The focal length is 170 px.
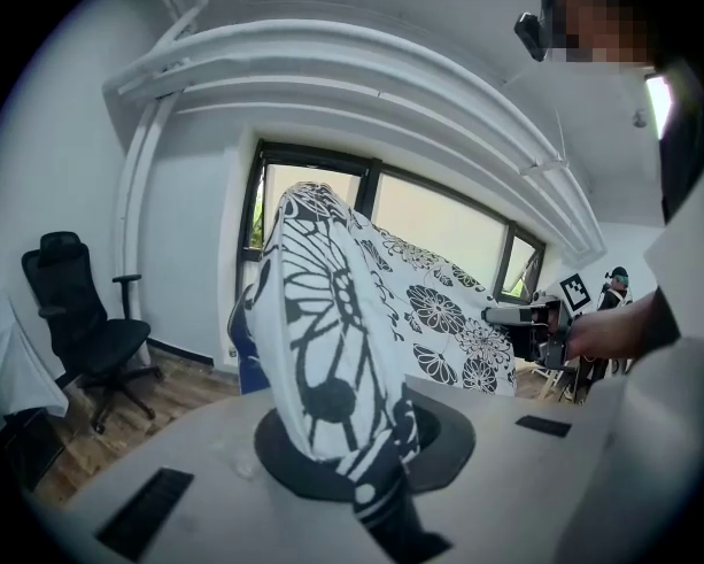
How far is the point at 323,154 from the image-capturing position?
3.684 feet

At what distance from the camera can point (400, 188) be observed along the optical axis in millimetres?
1312

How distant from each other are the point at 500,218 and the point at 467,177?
0.863 m

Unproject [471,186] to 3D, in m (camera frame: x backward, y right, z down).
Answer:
(-1.150, 0.974, -0.788)

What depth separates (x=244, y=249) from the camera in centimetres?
118.6

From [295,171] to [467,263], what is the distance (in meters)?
1.816

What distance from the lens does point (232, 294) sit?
117.2 cm

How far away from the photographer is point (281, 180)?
49.43 inches

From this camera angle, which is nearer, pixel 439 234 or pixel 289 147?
pixel 289 147

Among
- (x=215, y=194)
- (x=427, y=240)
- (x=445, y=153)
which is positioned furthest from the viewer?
(x=427, y=240)

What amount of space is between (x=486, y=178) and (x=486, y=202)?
0.358 metres

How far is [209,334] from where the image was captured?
3.267 ft

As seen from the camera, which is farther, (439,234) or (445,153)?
(439,234)

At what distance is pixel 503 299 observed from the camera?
1.703m

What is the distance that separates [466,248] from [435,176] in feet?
2.559

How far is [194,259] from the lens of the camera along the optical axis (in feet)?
2.912

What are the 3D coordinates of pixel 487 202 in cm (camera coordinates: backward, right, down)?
(-133.6, 130.3, -77.4)

